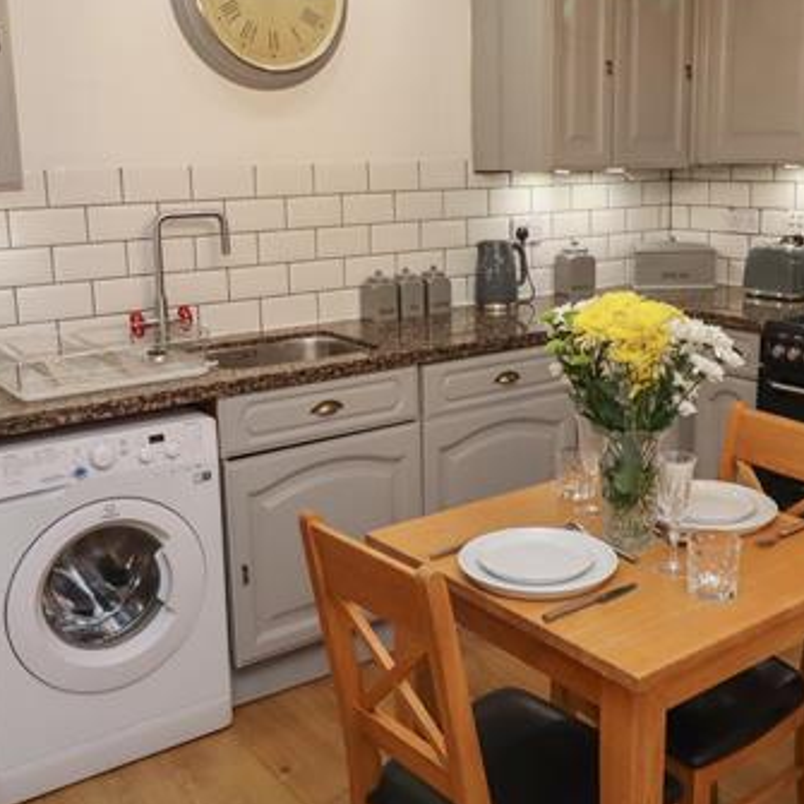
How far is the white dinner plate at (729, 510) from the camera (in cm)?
198.8
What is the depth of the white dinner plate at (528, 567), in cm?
175.8
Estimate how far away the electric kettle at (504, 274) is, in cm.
363.9
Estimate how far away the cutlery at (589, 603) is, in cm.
163.2
